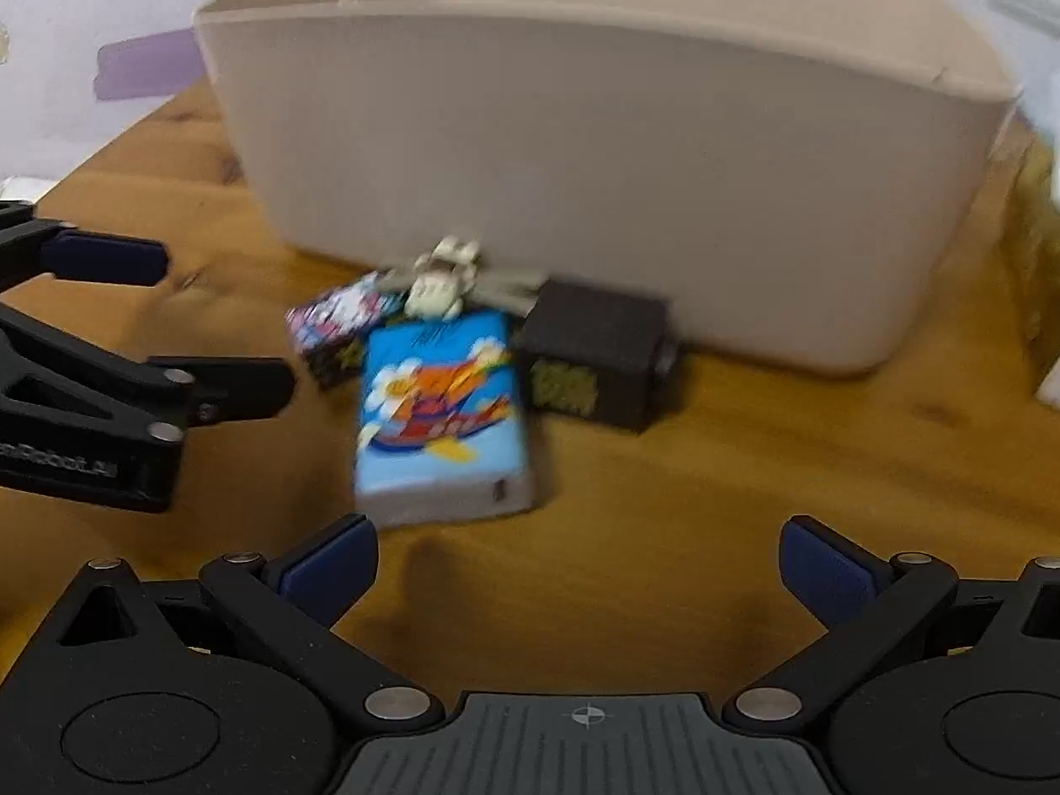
If the image were rotated by two quarter turns, would the beige tub near (753, 134) sit on the left or right? left
To push the beige tub near (753, 134) off the nearer of the photo's left and right edges, which side of it do I poke, left or right? left
